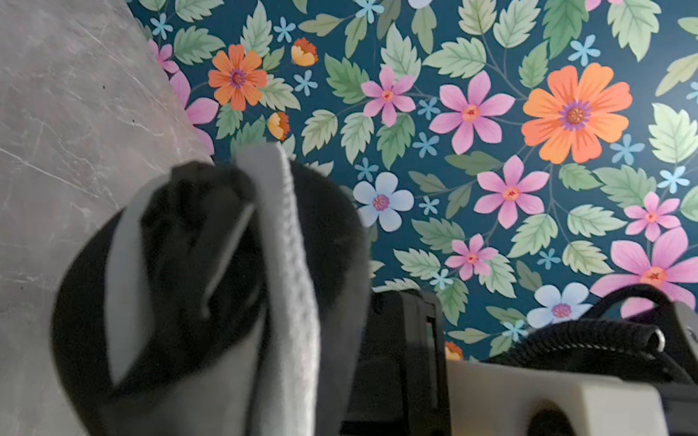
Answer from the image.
Operator: More than 200 centimetres between the camera and the spot at pixel (556, 59)? Format: JSON
Robot: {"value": false}
Operator: More than 20 centimetres between the camera and the spot at pixel (100, 190)? Format: JSON
Robot: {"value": true}
Operator: More than 100 centimetres between the camera and the spot at pixel (692, 103)? Format: JSON
Robot: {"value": false}
Operator: More than 90 centimetres between the camera and the spot at pixel (506, 52)? Format: JSON
Robot: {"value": false}
Operator: More than 7.9 centimetres between the camera and the spot at pixel (81, 407)? Format: JSON
Robot: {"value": false}
Operator: More than 40 centimetres between the camera and the spot at pixel (666, 176)? Format: JSON
Robot: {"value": true}
